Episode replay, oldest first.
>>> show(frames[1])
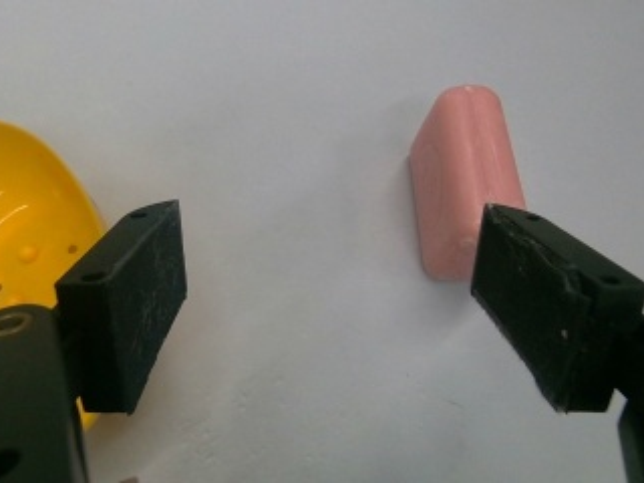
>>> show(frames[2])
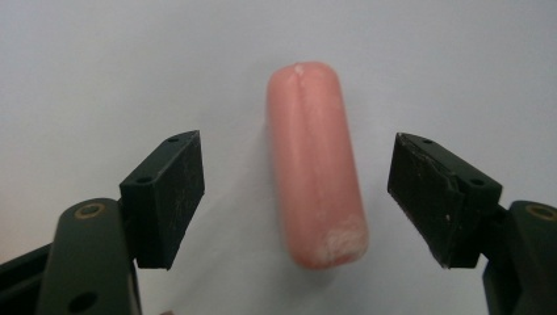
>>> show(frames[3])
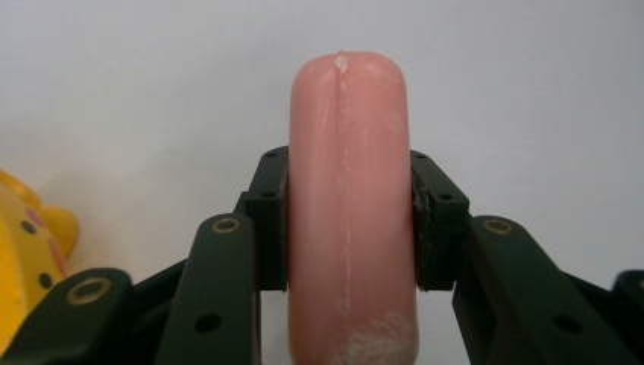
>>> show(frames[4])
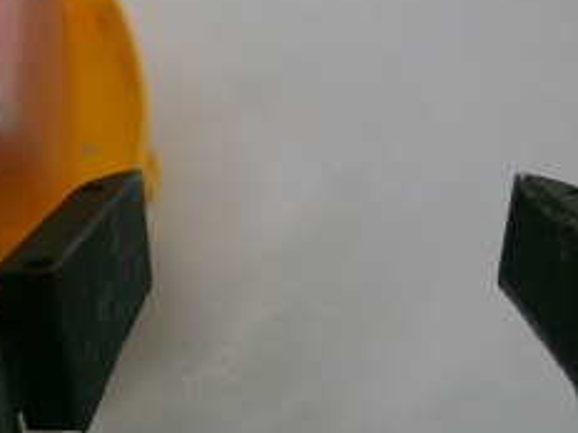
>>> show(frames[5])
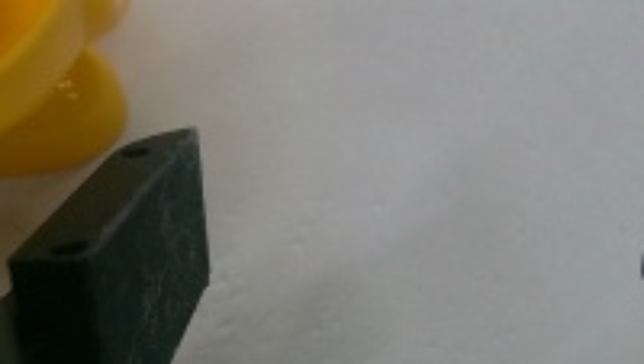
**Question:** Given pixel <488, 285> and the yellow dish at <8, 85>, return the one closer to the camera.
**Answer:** the yellow dish at <8, 85>

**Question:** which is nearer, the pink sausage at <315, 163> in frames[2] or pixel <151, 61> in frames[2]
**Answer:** the pink sausage at <315, 163> in frames[2]

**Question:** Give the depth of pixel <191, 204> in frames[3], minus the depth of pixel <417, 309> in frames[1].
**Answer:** -3.8 centimeters

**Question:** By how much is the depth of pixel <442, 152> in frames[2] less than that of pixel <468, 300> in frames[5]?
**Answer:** 5.5 centimeters

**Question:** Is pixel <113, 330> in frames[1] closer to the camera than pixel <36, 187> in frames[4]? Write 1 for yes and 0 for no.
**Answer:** 1

